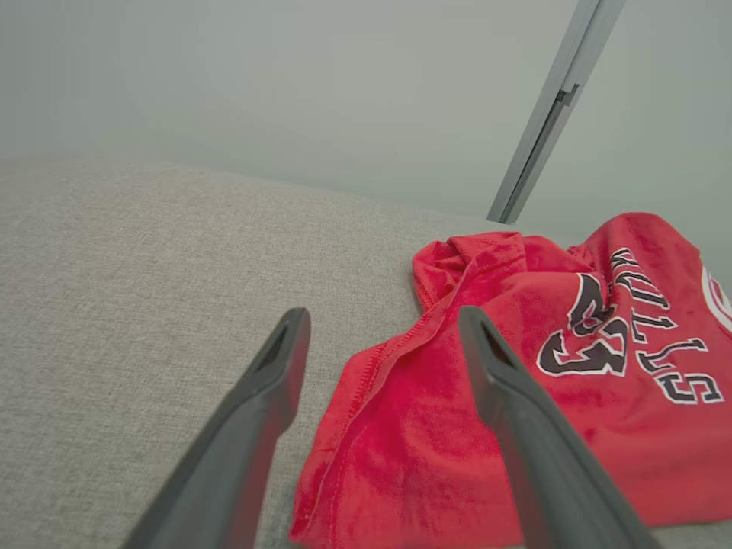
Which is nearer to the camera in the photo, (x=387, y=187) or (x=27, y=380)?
(x=27, y=380)

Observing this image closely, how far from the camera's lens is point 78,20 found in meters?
0.554

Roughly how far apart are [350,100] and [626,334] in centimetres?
53.0

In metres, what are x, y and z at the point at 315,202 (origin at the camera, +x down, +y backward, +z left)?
(-0.070, -0.370, 0.048)

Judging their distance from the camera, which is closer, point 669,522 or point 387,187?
point 669,522

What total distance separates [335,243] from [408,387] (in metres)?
0.156

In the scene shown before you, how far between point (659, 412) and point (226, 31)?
676 millimetres

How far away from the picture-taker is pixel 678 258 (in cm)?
30.8

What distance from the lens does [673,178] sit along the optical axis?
0.671 m

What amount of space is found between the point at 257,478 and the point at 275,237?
0.244 m

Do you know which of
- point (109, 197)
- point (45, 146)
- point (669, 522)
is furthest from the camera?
point (45, 146)

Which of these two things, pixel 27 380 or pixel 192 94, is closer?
pixel 27 380

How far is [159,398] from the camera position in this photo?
17.2cm

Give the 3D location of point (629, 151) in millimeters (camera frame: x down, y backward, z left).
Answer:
(-227, -647, -481)

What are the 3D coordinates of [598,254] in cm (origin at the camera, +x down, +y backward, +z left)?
(-1.9, -32.2, -21.1)

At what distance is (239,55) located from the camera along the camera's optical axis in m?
0.578

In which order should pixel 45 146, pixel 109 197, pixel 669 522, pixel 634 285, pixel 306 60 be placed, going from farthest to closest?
pixel 45 146 → pixel 306 60 → pixel 109 197 → pixel 634 285 → pixel 669 522

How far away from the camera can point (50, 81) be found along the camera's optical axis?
0.604 m

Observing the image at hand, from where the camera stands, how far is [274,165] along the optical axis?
2.208ft

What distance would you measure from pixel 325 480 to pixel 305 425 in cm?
3.4

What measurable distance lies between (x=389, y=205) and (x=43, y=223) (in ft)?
0.922

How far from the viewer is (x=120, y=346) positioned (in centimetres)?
19.2

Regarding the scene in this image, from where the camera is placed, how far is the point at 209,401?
0.175 meters
